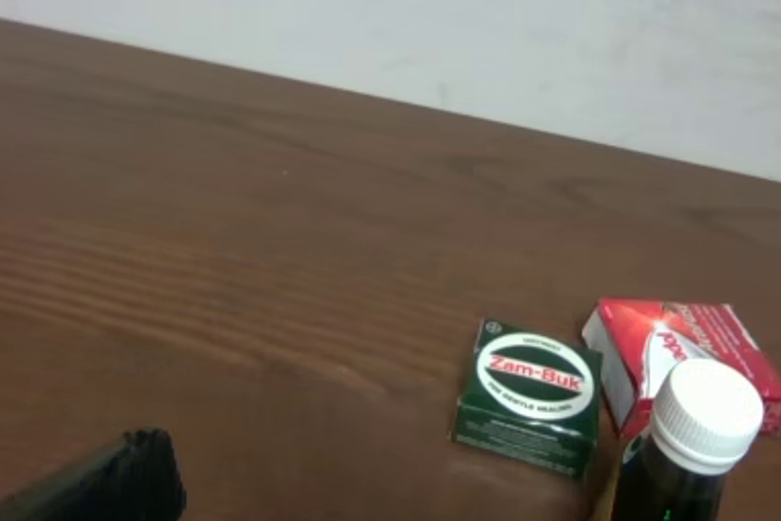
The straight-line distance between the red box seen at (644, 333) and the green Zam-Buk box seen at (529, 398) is 7.6 cm.
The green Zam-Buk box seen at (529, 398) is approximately 5.9 cm in width.
